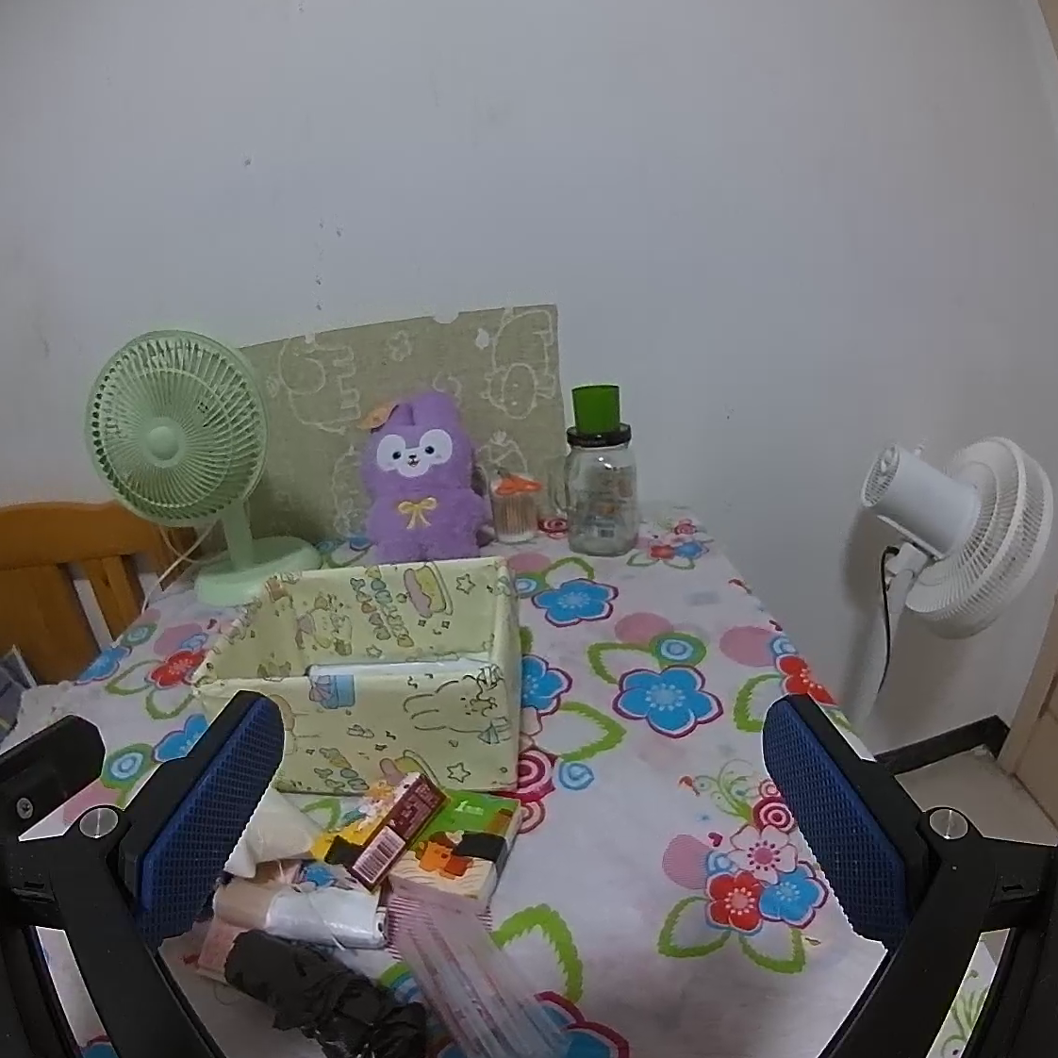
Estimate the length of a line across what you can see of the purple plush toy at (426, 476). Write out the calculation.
Actual size: about 12.8 cm
Edge pixels: (365, 483), (472, 471)
Size in pixels = sqrt((472 - 365)^2 + (483 - 471)^2) = 108 px
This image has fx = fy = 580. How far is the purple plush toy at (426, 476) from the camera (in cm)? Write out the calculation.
Depth = focal length * actual size / size in pixels = 580 * 12.8 / 108 = 68.7 cm
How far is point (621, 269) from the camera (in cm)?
67.7
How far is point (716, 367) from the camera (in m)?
0.72
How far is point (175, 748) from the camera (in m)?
0.39
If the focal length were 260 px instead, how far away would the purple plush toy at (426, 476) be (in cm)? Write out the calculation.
Depth = focal length * actual size / size in pixels = 260 * 12.8 / 108 = 30.8 cm
